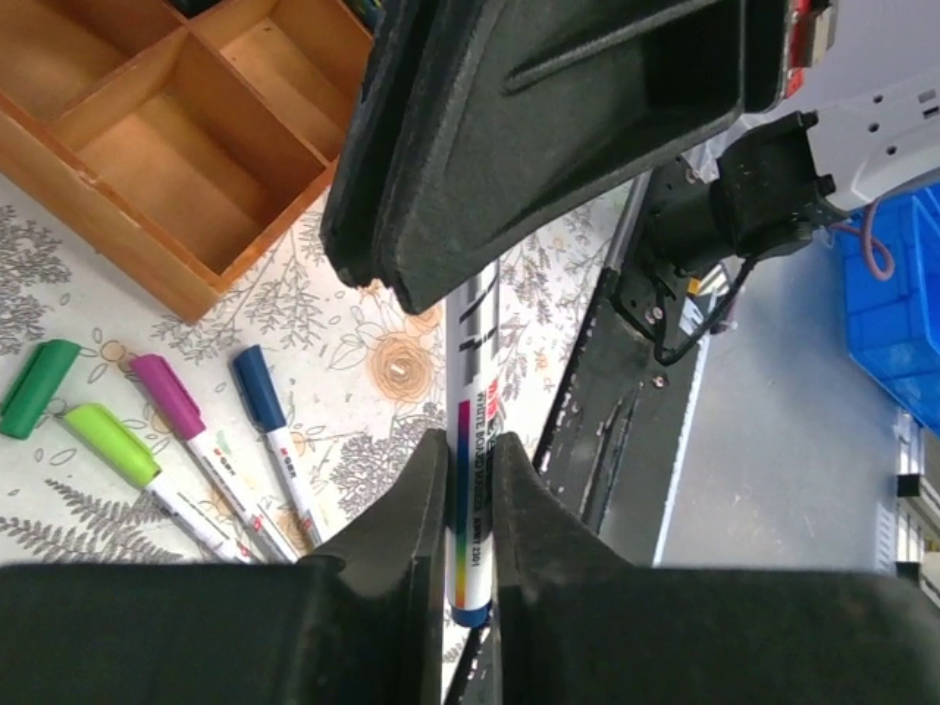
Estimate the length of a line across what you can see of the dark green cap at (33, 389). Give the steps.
Real span ≈ 4.1 cm
Edges: (6, 434), (63, 341)
Apparent span = √((63 − 6)² + (434 − 341)²) = 109 px
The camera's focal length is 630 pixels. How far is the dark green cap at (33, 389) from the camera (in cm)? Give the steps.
Depth = focal length × real span ÷ apparent span = 630 × 4.1 ÷ 109 = 23.7 cm
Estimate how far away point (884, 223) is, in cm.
75.0
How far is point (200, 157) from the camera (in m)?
0.315
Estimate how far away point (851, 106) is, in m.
0.405
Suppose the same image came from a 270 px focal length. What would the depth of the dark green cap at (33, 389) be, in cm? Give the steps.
Depth = focal length × real span ÷ apparent span = 270 × 4.1 ÷ 109 = 10.2 cm
